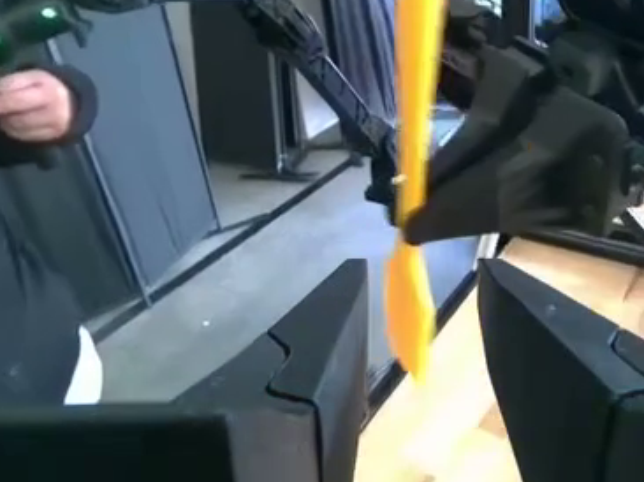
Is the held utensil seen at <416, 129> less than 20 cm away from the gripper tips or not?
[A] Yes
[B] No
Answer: [A]
